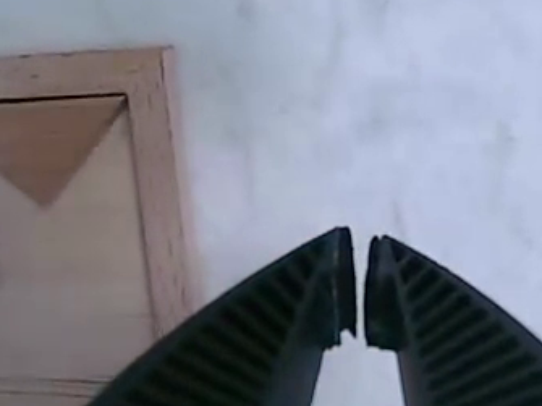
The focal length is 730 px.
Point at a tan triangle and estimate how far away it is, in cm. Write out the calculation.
Pixel: (36, 143)
Edge pixels: (24, 103), (30, 196)
Size in the image = √((30 - 24)² + (196 - 103)²) = 93 px
Physical size ≈ 2.3 cm
Depth = focal length × physical size / size in the image = 730 × 2.3 / 93 = 18.1 cm
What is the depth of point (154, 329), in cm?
18.5
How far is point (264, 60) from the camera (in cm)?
16.5
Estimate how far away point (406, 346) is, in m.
0.103
